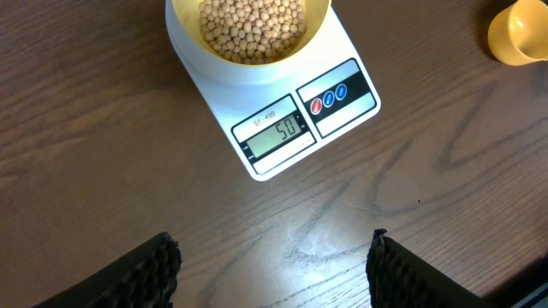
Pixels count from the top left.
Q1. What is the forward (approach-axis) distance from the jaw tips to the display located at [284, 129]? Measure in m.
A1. 0.183 m

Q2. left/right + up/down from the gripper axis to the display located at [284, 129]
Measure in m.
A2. right: 0.009 m and down: 0.025 m

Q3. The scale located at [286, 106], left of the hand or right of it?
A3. right

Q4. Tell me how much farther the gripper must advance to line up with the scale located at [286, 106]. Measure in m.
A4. 0.190 m

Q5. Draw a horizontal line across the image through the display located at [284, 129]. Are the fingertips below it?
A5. yes

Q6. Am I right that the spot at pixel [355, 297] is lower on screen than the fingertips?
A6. yes

